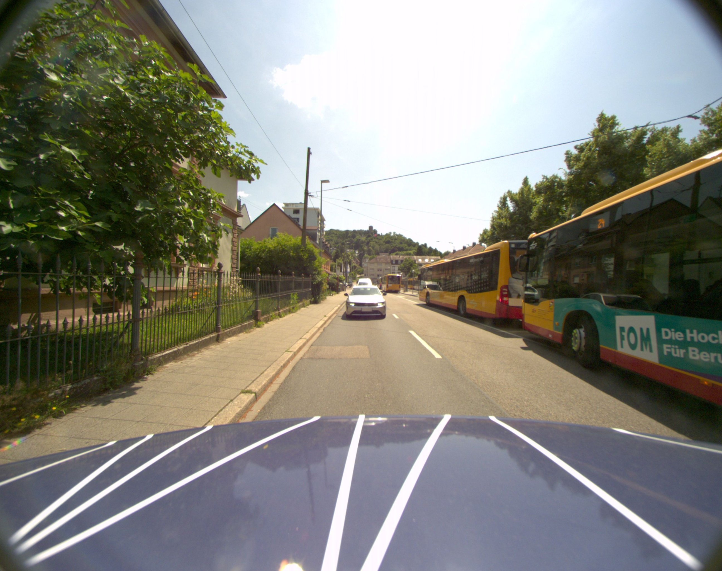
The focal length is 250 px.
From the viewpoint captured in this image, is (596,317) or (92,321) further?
(92,321)

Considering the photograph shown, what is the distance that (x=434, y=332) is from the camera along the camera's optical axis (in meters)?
7.55

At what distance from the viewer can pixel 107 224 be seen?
312 centimetres

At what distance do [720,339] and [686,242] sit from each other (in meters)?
4.01

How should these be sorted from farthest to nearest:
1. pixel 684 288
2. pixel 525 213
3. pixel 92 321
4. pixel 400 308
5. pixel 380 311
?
pixel 525 213 > pixel 400 308 > pixel 380 311 > pixel 92 321 > pixel 684 288

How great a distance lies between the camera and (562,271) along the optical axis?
5.33m

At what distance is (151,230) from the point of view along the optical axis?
3.26 m

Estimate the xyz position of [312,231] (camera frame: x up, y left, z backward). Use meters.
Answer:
(9.26, 8.23, -41.65)

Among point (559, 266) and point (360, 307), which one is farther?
point (360, 307)

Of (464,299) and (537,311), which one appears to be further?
(464,299)

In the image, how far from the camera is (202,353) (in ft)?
16.0

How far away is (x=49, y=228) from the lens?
2493mm

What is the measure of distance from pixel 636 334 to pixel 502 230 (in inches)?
1120

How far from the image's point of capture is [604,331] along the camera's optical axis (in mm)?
4019

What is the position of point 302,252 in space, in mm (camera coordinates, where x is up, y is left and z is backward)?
(2321, 3844, -16335)

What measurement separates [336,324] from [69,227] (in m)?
8.01

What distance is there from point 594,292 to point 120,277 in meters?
7.41

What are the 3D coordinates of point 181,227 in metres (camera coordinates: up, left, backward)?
(0.95, 2.84, -3.98)

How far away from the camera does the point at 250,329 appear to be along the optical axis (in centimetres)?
704

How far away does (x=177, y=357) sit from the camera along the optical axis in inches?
166

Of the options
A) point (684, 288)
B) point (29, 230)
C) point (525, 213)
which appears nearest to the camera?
point (29, 230)

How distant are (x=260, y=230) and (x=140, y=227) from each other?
37.1 metres

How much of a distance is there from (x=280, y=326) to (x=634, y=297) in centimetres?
852
